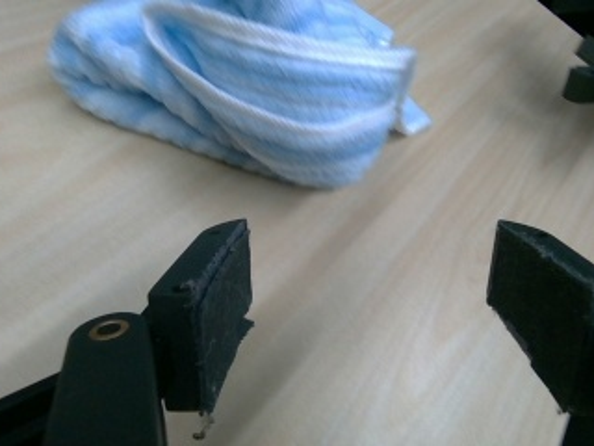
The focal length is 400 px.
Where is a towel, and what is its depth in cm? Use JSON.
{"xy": [262, 82], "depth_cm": 13.3}
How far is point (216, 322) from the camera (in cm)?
7.6
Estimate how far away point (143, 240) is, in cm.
15.5
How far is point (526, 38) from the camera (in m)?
0.346
